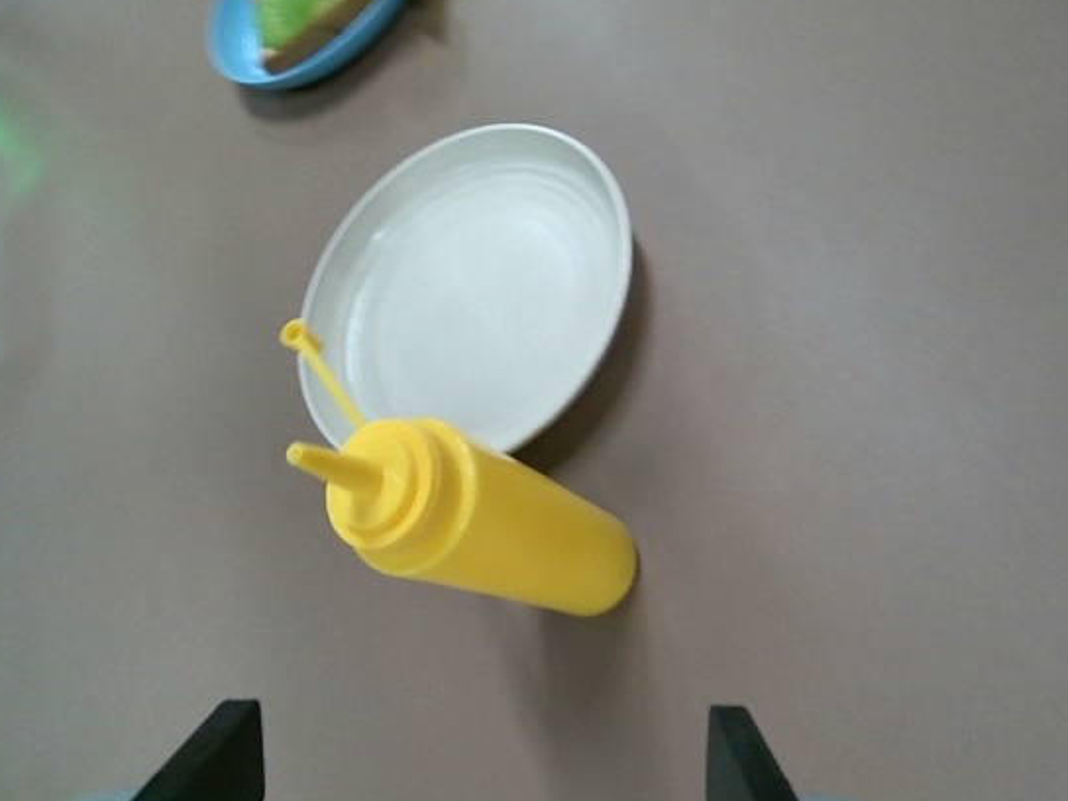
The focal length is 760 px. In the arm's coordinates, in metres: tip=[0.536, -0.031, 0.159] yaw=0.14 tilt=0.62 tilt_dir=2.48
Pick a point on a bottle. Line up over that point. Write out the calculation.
Bottle: at (434, 507)
Going straight down, the gripper lands at: (695, 708)
Error right in the picture ≈ -0.029 m
Error up in the picture ≈ 0.056 m
Picture right, in the arm's axes = (cos(yaw), sin(yaw)) = (cos(0.14), sin(0.14)) = (0.990, 0.140)
Picture up, in the arm's axes = (-sin(yaw), cos(yaw)) = (-0.140, 0.990)
Move = error right × picture right + error up × picture up = -0.029 × (0.990, 0.140) + 0.056 × (-0.140, 0.990) = (-0.037, 0.051) m
Target = tip + move = (0.536, -0.031) + (-0.037, 0.051) = (0.499, 0.020) m
Distance to move = √((-0.037)² + 0.051²) = 0.063 m
Lined up to begin with (within 0.02 m)? 0.063 ≥ 0.02, so no
